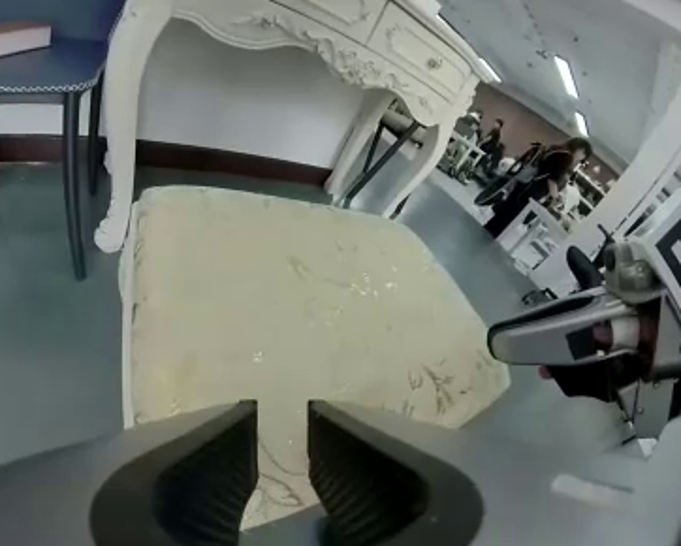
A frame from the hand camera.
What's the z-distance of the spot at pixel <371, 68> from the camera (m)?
That's 0.587m.

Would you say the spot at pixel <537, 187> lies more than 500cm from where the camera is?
No

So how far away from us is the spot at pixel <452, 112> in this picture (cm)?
Estimated at 83.1cm.

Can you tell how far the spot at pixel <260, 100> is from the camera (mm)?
About 897mm.

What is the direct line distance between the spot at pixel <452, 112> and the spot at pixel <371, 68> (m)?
roughly 0.373m

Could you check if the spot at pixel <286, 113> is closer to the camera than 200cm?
Yes

